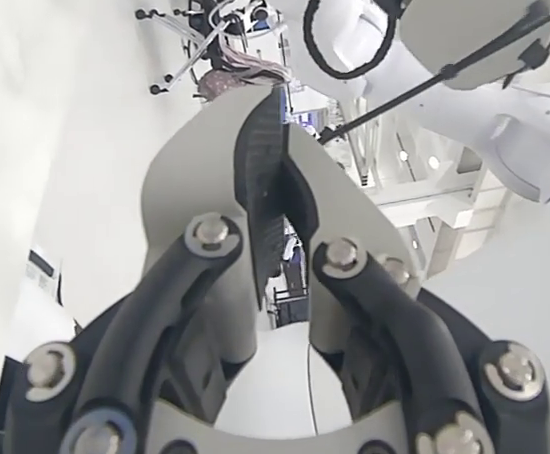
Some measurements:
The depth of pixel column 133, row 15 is 105.7 inches.
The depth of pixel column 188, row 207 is 4.1 inches.
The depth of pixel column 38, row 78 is 12.5 inches.
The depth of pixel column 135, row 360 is 2.9 inches.
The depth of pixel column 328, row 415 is 17.4 inches.
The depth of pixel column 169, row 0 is 139.6 inches.
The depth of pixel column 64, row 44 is 14.2 inches.
